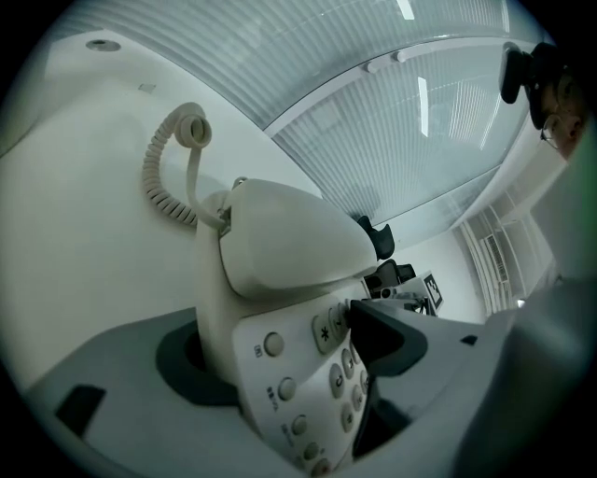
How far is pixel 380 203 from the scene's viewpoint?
0.80 m

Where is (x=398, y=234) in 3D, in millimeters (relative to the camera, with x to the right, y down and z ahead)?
(1186, -36, 1487)

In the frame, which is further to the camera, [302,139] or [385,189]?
[385,189]

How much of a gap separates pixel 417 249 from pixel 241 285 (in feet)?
10.70

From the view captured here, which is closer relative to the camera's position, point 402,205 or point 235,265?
point 235,265

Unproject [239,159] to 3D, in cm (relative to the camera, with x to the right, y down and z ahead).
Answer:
(-9.4, -12.2, 19.2)

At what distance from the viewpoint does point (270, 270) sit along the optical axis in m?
0.06

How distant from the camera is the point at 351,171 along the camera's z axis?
53.1cm

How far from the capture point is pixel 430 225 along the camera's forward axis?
4.801 feet

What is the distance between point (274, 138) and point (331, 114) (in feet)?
0.58

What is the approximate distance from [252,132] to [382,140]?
44.7cm

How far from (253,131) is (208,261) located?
0.996 ft

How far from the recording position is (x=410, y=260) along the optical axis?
2.32 m

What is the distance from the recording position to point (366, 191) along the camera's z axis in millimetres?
671

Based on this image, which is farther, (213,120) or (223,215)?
(213,120)

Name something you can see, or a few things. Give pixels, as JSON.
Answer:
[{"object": "handset", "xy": [289, 233]}, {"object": "keypad", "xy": [336, 373]}, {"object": "coiled cord", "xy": [168, 159]}]

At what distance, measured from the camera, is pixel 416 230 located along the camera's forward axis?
1.48m

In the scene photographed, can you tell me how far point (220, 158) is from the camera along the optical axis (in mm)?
161
